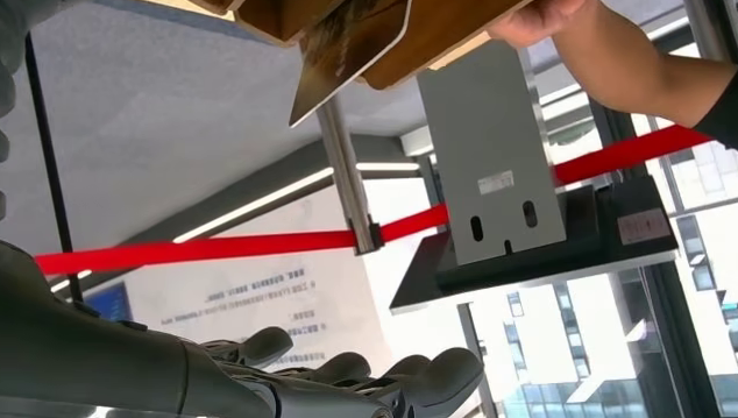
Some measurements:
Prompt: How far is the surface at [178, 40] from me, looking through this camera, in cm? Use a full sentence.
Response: The surface at [178, 40] sits 178.4 centimeters from the camera.

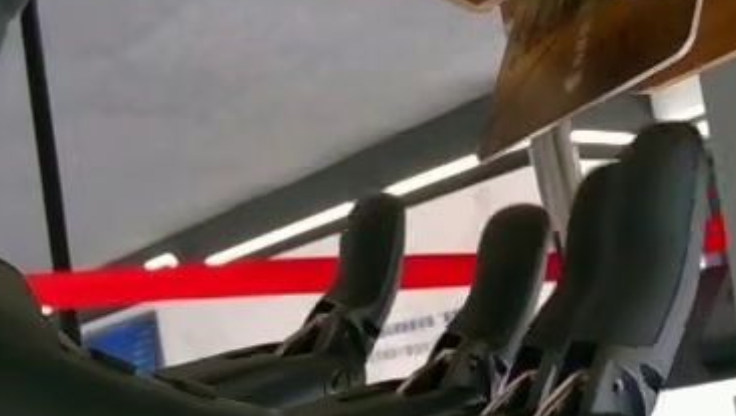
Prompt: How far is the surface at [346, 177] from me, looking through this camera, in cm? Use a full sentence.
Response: The surface at [346, 177] sits 380.6 centimeters from the camera.

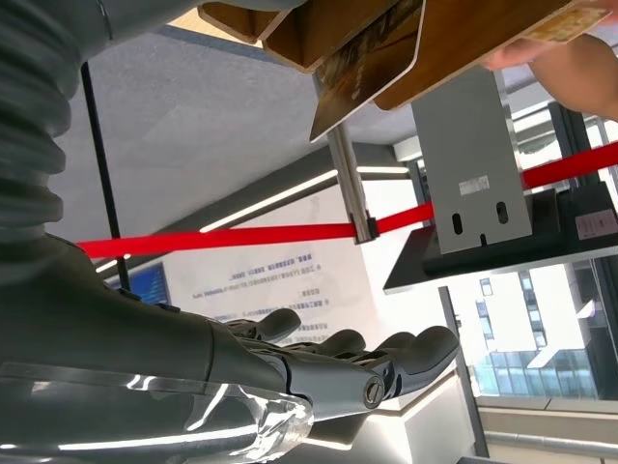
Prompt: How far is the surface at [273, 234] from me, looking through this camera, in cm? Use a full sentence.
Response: The surface at [273, 234] sits 114.0 centimeters from the camera.

